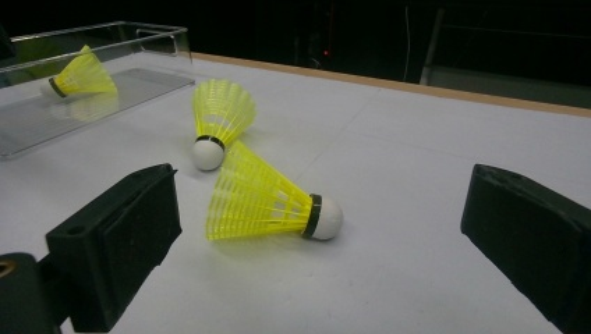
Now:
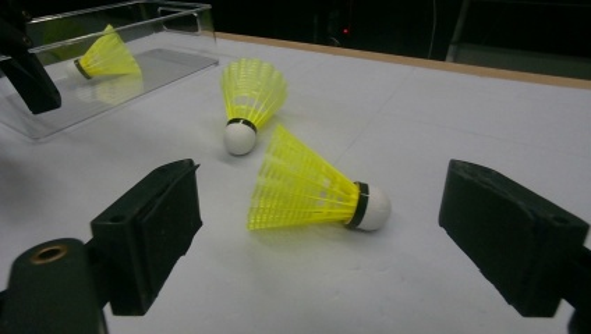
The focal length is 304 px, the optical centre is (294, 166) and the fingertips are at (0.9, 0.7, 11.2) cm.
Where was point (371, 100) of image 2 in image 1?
[337, 119]
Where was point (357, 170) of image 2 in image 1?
[318, 184]
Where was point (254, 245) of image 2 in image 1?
[214, 255]
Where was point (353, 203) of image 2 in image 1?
[306, 214]
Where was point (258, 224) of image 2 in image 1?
[217, 234]
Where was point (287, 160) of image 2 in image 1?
[243, 174]
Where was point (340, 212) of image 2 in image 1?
[295, 222]
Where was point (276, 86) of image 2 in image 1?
[244, 106]
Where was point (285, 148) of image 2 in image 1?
[242, 162]
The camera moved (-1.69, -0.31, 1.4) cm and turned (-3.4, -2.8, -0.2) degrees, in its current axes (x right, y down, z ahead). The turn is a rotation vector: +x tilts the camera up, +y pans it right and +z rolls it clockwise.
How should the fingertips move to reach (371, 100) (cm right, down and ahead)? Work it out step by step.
In image 1: (337, 119)
Lens distortion: small
Without the rotation = (337, 119) rotated by (3.4, 2.8, 0.2) degrees = (353, 100)
Shift in x = 353 - 371 = -18 px
Pixels from centre = 353 - 294 = 59 px
Depth = (focal length · move right - pixels from centre · move ahead) / shift = (304 · (-1.69) - 59 · 1.4) / (-18) = (-513.76 - 82.6) / (-18) = -596.36 / (-18) = 33.1 cm
Right of the camera = (x - centre x) · depth / focal length = (371 - 294) · 33.1 / 304 = 8.4 cm
Down from the camera = (y - centre y) · depth / focal length = (100 - 166) · 33.1 / 304 = -7.2 cm
From the fingertips = (right, down, depth) - fingertips = (8.4, -7.2, 33.1) - (0.9, 0.7, 11.2) = (7.5, -7.9, 21.9) cm
Would closing now pinch that exact spot? no
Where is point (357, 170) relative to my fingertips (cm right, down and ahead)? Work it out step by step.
In image 1: (318, 184)
Lens distortion: small
Without the rotation = (318, 184) rotated by (3.4, 2.8, 0.2) degrees = (333, 166)
Shift in x = 333 - 357 = -24 px
Pixels from centre = 333 - 294 = 39 px
Depth = (focal length · move right - pixels from centre · move ahead) / shift = (304 · (-1.69) - 39 · 1.4) / (-24) = (-513.76 - 54.6) / (-24) = -568.36 / (-24) = 23.7 cm
Right of the camera = (x - centre x) · depth / focal length = (357 - 294) · 23.7 / 304 = 4.9 cm
Down from the camera = (y - centre y) · depth / focal length = (170 - 166) · 23.7 / 304 = 0.3 cm
From the fingertips = (right, down, depth) - fingertips = (4.9, 0.3, 23.7) - (0.9, 0.7, 11.2) = (4.0, -0.4, 12.5) cm
Would closing now pinch that exact spot? no
